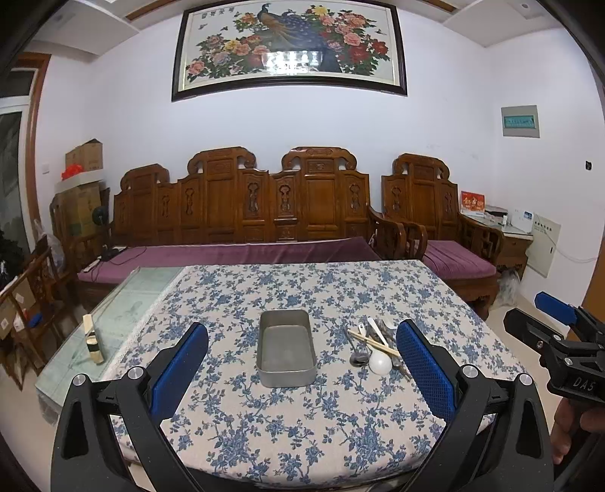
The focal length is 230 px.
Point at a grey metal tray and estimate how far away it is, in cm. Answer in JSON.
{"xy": [286, 361], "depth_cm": 49.5}
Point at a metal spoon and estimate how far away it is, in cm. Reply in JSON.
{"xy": [358, 359], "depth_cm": 47.7}
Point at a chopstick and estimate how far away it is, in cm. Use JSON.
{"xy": [354, 333], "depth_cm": 56.5}
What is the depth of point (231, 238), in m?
1.583
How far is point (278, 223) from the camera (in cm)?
157.9
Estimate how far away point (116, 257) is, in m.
1.326
